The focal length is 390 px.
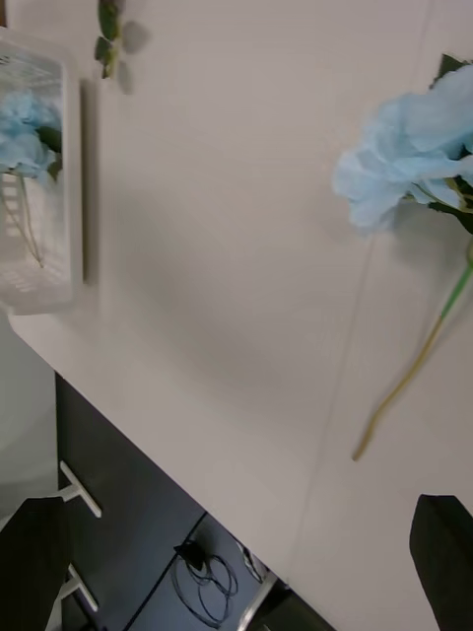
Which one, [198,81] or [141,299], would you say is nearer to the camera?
[198,81]

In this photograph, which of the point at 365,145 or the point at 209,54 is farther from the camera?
the point at 209,54

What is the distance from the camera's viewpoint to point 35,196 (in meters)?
0.696

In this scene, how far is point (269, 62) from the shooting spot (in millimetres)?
335

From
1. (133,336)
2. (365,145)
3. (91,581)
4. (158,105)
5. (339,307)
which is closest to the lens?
(365,145)

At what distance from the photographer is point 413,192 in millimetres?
196

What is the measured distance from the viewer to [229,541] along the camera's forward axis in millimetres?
1746

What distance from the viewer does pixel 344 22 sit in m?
0.286

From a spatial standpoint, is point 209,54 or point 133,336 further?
point 133,336

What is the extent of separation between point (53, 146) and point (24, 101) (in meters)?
0.073

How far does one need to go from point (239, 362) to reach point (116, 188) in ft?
0.983

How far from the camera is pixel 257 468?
441mm

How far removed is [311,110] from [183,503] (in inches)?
78.16

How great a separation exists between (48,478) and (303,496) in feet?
10.370

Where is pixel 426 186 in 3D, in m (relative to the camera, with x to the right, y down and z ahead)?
(0.096, -0.064, 0.189)

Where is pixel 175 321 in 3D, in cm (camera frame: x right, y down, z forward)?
(-7.1, 0.6, 49.4)

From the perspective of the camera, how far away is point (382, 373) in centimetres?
31.7

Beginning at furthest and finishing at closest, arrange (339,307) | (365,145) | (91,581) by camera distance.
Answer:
(91,581) > (339,307) > (365,145)

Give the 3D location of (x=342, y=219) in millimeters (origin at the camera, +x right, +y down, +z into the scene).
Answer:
(91, -80, 316)

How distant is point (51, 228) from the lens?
2.199 ft

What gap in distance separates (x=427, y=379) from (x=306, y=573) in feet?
0.893

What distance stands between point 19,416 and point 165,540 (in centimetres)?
131.7

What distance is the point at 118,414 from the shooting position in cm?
64.8
